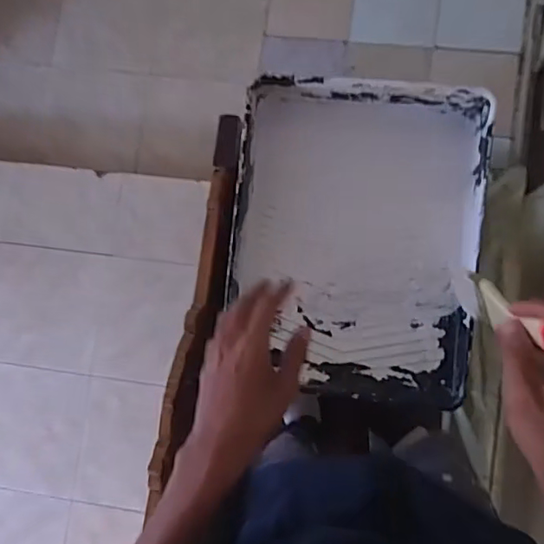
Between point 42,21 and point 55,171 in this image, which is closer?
point 55,171

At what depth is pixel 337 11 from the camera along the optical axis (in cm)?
183.2

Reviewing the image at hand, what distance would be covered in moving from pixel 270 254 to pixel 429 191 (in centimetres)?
20.1

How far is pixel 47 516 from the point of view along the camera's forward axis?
5.885ft

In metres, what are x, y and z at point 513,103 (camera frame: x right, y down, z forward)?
(0.772, -0.539, 1.749)

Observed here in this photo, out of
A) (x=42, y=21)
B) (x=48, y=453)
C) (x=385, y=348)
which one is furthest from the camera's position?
(x=42, y=21)

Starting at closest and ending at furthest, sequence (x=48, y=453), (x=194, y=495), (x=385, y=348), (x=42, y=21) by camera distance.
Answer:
(x=194, y=495), (x=385, y=348), (x=48, y=453), (x=42, y=21)

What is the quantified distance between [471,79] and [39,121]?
154.3cm

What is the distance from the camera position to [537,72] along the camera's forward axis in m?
1.63

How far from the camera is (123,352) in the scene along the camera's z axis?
1.78 metres

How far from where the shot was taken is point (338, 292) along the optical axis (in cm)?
64.9

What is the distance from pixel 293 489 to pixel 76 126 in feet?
6.10

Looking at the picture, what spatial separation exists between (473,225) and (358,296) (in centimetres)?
15.1

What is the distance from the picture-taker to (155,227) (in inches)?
69.81

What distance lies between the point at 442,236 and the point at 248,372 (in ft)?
1.04

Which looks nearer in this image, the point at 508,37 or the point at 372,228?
the point at 372,228

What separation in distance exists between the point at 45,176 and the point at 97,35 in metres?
0.60

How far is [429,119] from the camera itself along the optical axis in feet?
2.14

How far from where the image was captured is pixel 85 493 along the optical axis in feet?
5.69

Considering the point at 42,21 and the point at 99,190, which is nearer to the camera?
the point at 99,190

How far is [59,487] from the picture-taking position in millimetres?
1694

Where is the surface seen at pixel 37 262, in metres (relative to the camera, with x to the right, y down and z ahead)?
(-0.771, -0.033, 1.799)

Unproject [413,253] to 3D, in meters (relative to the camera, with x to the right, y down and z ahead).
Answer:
(0.166, -0.022, 0.642)
